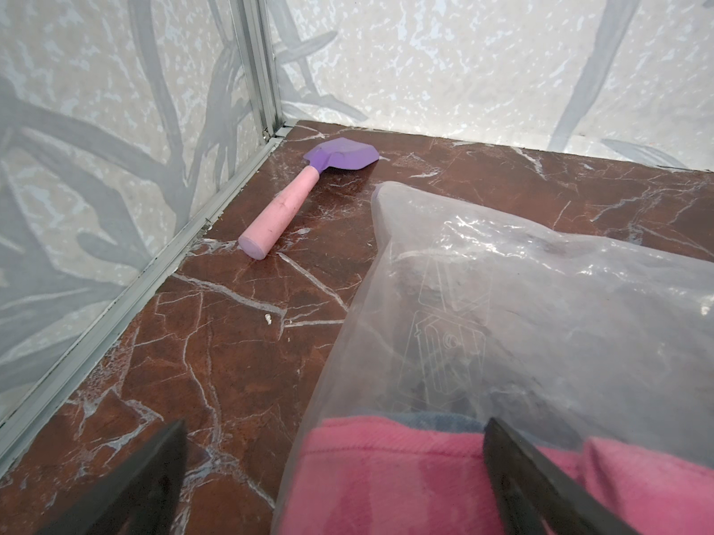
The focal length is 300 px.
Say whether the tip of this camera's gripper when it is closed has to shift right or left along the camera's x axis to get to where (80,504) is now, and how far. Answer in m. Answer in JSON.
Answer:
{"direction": "left", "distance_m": 0.052}

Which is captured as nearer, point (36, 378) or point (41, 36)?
point (41, 36)

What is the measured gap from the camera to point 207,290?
0.742 feet

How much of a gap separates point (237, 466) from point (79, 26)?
308 millimetres

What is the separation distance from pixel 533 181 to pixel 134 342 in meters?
0.381

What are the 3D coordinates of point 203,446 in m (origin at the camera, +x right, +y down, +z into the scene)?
(-0.086, 0.093, 0.161)

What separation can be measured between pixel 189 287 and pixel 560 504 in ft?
0.789

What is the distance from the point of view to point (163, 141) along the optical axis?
0.293 metres

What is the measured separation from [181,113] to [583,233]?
407mm

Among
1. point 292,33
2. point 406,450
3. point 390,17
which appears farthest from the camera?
point 292,33

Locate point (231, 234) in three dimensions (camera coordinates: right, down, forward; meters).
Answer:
(-0.115, -0.028, 0.265)

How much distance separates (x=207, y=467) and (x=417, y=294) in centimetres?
16.6

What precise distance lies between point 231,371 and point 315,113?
0.369 m

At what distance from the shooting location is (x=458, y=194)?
0.309m

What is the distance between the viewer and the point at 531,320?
8.60 inches

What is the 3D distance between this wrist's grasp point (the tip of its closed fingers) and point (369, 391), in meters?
0.092

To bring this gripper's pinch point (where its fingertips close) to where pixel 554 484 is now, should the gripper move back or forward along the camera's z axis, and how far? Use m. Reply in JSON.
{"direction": "back", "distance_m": 0.024}

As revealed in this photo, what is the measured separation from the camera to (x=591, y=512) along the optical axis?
0.065m

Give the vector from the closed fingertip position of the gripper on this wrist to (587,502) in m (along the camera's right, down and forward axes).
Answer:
(0.055, -0.004, -0.028)

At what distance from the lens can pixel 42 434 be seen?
15.9 centimetres

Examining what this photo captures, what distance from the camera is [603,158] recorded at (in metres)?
0.380

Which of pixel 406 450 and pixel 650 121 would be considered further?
pixel 650 121

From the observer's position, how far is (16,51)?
177 mm

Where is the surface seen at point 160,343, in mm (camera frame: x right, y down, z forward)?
(-137, 49, 198)

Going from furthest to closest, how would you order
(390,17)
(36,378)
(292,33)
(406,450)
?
1. (292,33)
2. (390,17)
3. (36,378)
4. (406,450)

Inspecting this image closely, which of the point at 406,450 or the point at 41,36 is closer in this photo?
the point at 406,450

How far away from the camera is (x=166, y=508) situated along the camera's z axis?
81mm
